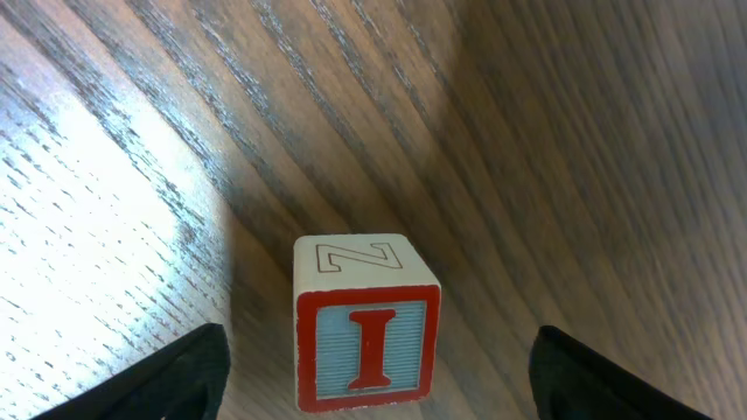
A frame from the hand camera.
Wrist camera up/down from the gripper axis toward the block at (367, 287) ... up
